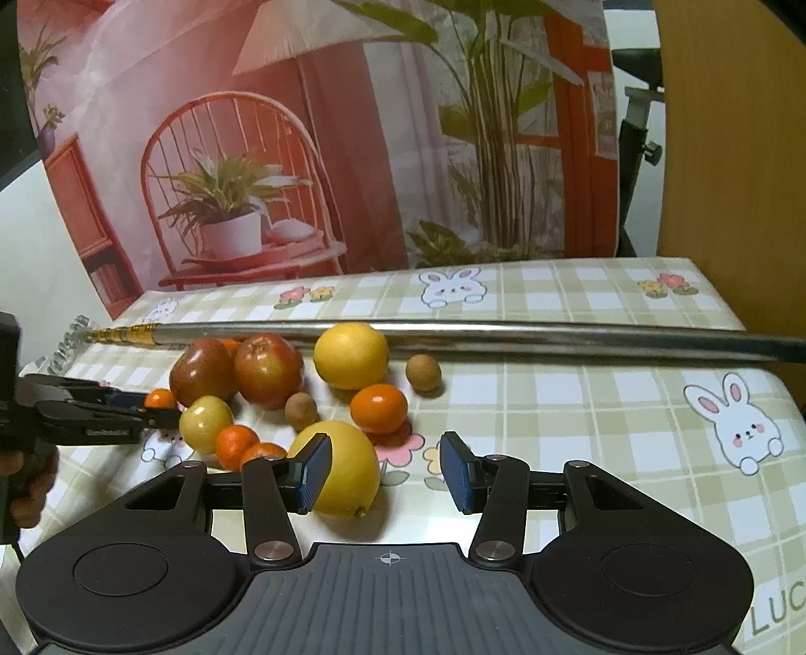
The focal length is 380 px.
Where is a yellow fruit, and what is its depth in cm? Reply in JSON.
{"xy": [351, 353], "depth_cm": 27.9}
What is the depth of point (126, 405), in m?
0.281
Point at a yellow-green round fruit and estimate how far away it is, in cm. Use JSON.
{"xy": [208, 414], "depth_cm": 25.9}
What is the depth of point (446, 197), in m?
0.578
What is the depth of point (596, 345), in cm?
26.2
